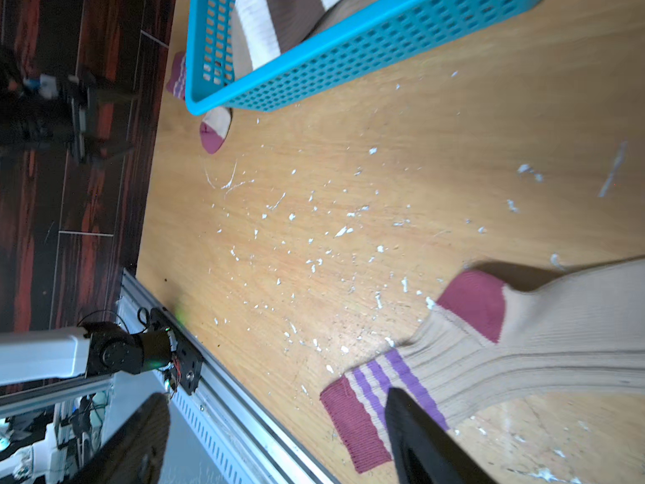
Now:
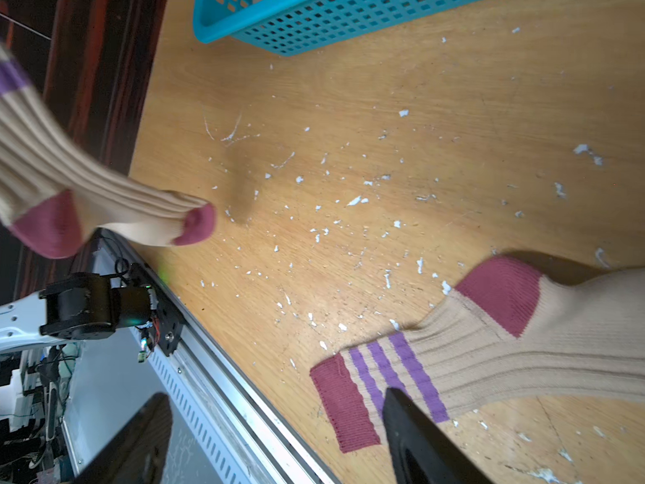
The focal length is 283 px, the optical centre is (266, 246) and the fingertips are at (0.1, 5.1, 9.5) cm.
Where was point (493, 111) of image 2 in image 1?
[446, 142]
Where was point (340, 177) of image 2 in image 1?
[326, 211]
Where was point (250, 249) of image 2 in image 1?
[255, 284]
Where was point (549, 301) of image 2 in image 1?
[515, 307]
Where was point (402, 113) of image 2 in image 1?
[372, 151]
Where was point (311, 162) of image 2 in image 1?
[301, 200]
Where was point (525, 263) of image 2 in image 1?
[489, 274]
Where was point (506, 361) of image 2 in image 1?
[490, 366]
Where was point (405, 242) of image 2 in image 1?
[389, 264]
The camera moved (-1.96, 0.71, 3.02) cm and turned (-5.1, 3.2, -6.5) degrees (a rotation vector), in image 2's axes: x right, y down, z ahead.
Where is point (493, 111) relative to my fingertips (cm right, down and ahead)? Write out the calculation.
Match in image 1: (446, 142)
Lens distortion: small
Without the rotation = (446, 142) rotated by (5.1, -3.2, 6.5) degrees = (442, 137)
Parallax in x = 442 - 493 = -51 px
Pixels from centre = 442 - 266 = 176 px
Depth = (focal length * move right - pixels from centre * move ahead) / parallax = (283 * (-1.96) - 176 * 3.02) / (-51) = (-554.68 - 531.52) / (-51) = -1086.2 / (-51) = 21.3 cm
Right of the camera ~ 17.1 cm
Down from the camera ~ -9.6 cm
From the fingertips = (right, down, depth) - fingertips = (17.1, -9.6, 21.3) - (0.1, 5.1, 9.5) = (17.0, -14.7, 11.8) cm
Between the fingers? no
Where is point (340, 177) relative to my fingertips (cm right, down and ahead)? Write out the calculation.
Match in image 1: (326, 211)
Lens distortion: small
Without the rotation = (326, 211) rotated by (5.1, -3.2, 6.5) degrees = (315, 192)
Parallax in x = 315 - 340 = -25 px
Pixels from centre = 315 - 266 = 49 px
Depth = (focal length * move right - pixels from centre * move ahead) / parallax = (283 * (-1.96) - 49 * 3.02) / (-25) = (-554.68 - 147.98) / (-25) = -702.66 / (-25) = 28.1 cm
Right of the camera ~ 7.4 cm
Down from the camera ~ -6.4 cm
From the fingertips = (right, down, depth) - fingertips = (7.4, -6.4, 28.1) - (0.1, 5.1, 9.5) = (7.3, -11.5, 18.6) cm
Between the fingers? no
